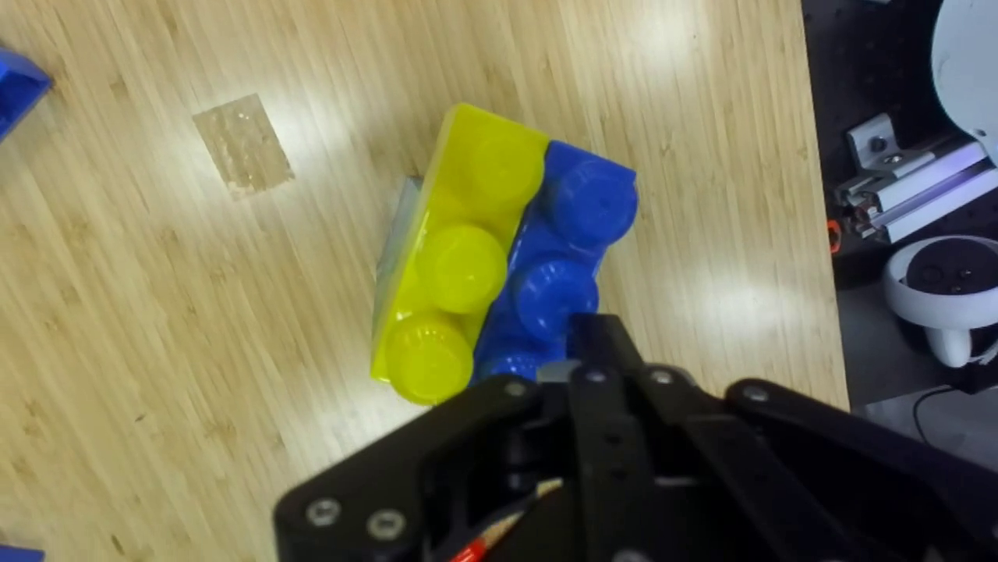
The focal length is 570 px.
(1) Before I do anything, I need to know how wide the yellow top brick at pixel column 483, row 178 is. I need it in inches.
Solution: 1.4
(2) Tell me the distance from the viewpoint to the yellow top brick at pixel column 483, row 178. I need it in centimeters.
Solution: 16.8
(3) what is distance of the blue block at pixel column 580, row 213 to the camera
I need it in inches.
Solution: 6.7
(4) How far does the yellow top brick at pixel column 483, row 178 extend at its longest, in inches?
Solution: 3.4
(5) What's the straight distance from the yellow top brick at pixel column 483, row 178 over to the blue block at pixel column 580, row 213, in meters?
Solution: 0.030
